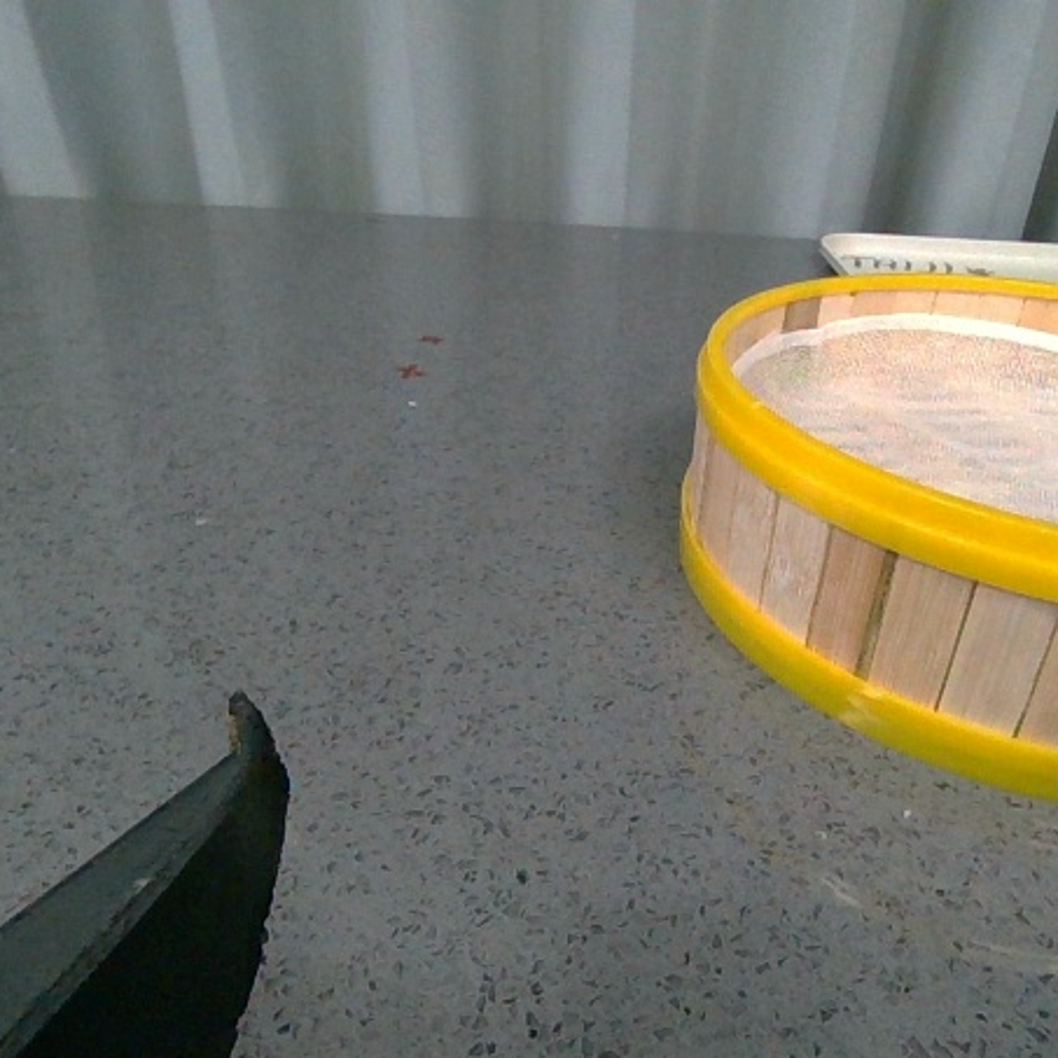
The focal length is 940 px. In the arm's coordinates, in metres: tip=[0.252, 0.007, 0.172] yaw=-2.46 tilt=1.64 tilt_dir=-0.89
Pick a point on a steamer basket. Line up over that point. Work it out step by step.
Steamer basket: pixel (965, 631)
Going straight down, the gripper lands: below the picture
Offset right in the picture ≈ 0.077 m
Offset up in the picture ≈ 0.096 m
Picture right, in the arm's axes = (cos(yaw), sin(yaw)) = (cos(-2.46), sin(-2.46)) = (-0.777, -0.630)
Picture up, in the arm's axes = (-sin(yaw), cos(yaw)) = (0.630, -0.777)
Move = offset right × picture right + offset up × picture up = 0.077 × (-0.777, -0.630) + 0.096 × (0.630, -0.777) = (0.001, -0.123) m
Goal = tip + move = (0.252, 0.007) + (0.001, -0.123) = (0.253, -0.116) m
Distance to move = √(0.001² + (-0.123)²) = 0.123 m
Already lined up (within 0.02 m)? 0.123 ≥ 0.02, so no
